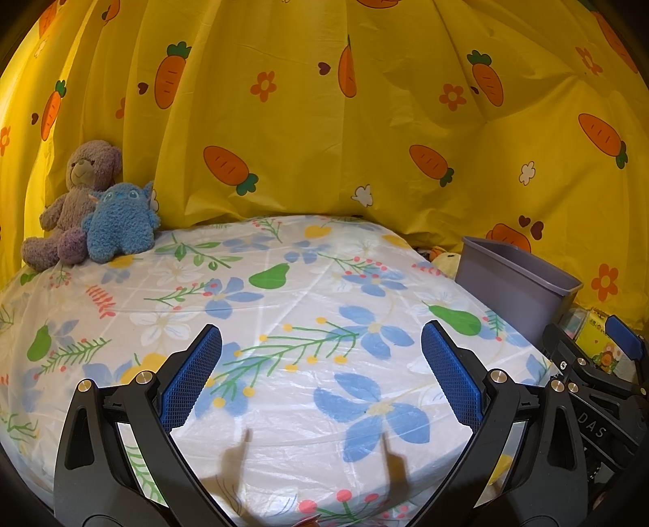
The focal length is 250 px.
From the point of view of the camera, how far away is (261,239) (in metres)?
0.529

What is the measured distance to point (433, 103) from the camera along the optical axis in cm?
54.1

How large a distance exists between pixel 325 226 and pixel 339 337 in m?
0.350

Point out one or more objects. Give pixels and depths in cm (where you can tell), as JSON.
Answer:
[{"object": "grey bin", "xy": [511, 280], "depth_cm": 28.7}, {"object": "blue monster", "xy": [120, 223], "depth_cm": 38.9}, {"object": "flowered plastic cover", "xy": [284, 308], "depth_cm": 31.7}, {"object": "purple bear", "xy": [77, 203]}]

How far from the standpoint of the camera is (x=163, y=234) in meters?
0.498

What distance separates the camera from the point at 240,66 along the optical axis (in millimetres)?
450

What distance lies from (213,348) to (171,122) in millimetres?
514

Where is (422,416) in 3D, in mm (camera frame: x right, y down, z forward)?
(90, 141, 173)

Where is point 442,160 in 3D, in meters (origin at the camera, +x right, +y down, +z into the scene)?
(0.357, -0.288, 0.626)

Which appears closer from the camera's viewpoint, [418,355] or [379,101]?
[418,355]

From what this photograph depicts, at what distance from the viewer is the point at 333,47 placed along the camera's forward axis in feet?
1.277

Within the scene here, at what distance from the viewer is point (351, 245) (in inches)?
19.66

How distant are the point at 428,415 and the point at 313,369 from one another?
0.396 ft

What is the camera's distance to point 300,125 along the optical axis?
499 millimetres

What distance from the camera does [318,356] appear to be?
243 millimetres

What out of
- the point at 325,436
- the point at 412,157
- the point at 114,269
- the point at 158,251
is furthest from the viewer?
the point at 412,157

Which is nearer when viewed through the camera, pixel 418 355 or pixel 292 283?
pixel 418 355

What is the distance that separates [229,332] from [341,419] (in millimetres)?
160
